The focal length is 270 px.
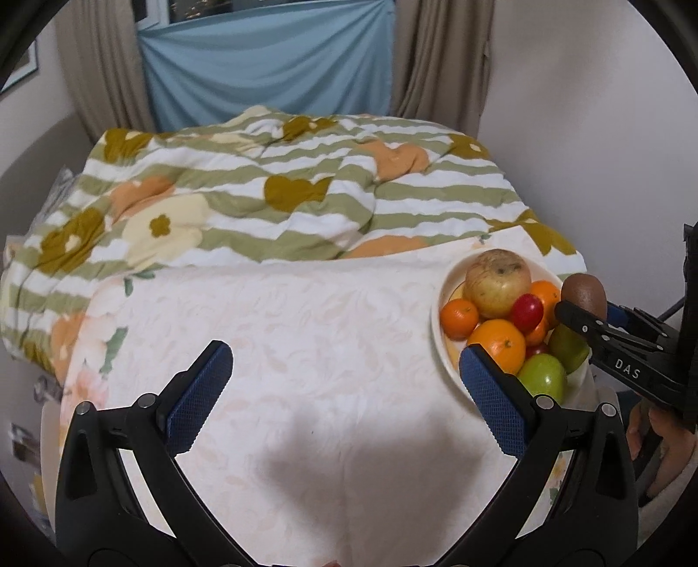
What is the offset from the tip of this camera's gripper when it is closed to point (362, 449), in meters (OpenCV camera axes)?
(0.012, 0.115, 0.053)

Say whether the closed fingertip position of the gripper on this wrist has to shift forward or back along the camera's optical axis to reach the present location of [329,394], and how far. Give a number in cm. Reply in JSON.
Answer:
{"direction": "forward", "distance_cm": 8.4}

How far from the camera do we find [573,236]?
63.4 cm

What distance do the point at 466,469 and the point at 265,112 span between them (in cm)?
127.9

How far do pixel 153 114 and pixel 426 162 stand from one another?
145.6 centimetres

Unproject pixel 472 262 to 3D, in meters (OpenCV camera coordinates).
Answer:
(0.137, -0.005, 0.273)

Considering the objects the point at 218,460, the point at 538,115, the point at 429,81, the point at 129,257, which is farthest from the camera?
the point at 429,81

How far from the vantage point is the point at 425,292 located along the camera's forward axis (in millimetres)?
284

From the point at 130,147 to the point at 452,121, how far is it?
1.472 meters

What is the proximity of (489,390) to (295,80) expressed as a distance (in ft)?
4.740

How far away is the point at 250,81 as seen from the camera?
1.058 m

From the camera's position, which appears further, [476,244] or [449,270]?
[476,244]

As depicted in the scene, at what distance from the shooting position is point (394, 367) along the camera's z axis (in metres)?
0.231

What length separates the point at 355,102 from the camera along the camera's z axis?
1.232 meters

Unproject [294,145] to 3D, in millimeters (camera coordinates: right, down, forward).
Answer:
(-189, -435, 881)

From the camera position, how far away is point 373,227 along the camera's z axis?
2.035ft

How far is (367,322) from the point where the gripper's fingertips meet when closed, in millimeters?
133

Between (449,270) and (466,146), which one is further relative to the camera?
(466,146)

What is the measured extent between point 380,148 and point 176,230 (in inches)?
24.92

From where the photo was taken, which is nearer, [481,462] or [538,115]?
[481,462]

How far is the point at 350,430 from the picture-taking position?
7.63 inches

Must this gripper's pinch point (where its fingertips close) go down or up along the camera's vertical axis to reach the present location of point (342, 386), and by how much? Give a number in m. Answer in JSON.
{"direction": "down", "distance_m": 0.070}

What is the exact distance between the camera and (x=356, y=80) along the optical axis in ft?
3.720

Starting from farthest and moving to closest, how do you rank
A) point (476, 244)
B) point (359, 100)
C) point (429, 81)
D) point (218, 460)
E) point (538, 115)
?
1. point (359, 100)
2. point (429, 81)
3. point (538, 115)
4. point (476, 244)
5. point (218, 460)

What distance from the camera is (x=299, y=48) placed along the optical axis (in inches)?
38.10

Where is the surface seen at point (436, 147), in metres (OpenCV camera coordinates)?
(0.311, -0.418, 0.840)

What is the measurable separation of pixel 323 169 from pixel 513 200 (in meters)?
0.575
